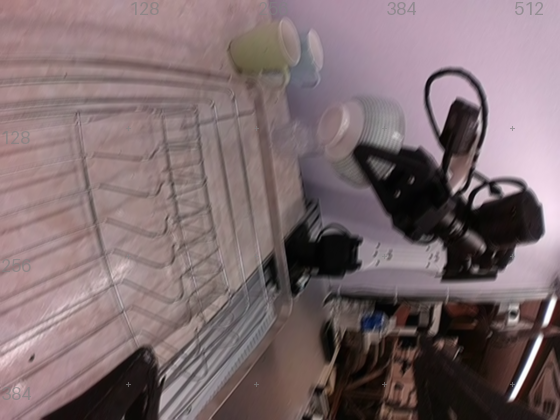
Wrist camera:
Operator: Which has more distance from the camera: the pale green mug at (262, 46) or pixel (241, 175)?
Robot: pixel (241, 175)
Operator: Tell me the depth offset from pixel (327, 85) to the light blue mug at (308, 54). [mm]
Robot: -186 mm
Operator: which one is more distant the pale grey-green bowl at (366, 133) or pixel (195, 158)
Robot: pixel (195, 158)
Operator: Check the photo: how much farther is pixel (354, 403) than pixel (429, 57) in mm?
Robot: 2762 mm
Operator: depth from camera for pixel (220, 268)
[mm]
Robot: 441 mm
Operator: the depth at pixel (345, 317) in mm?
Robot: 970 mm
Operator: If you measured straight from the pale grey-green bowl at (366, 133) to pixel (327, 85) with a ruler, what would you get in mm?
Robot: 461 mm
